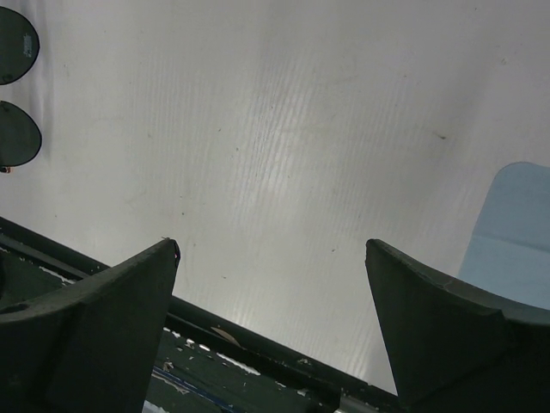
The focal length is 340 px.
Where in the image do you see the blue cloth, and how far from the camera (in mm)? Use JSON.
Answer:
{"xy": [511, 224], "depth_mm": 209}

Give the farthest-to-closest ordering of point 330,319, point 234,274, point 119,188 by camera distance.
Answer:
1. point 119,188
2. point 234,274
3. point 330,319

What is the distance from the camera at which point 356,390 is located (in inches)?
11.79

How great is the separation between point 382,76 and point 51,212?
360mm

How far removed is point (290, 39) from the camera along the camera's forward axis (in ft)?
0.742

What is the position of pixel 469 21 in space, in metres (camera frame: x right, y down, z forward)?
(0.111, -0.106, 0.189)

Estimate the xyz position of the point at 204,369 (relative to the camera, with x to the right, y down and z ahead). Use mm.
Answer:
(-73, 167, 343)

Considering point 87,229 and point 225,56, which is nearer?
point 225,56

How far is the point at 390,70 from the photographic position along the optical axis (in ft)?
0.689

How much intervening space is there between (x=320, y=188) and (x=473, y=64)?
0.395 ft

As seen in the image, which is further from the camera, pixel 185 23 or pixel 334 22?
pixel 185 23

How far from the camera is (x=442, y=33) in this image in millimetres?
195

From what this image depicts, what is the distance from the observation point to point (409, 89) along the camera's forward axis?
0.686 ft

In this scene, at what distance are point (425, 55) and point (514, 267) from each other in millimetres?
146

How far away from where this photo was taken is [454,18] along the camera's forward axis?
191mm

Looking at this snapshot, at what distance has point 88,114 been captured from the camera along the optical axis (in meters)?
0.308

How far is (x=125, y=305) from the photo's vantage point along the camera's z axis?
9.8 centimetres

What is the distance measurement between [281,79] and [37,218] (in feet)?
1.066
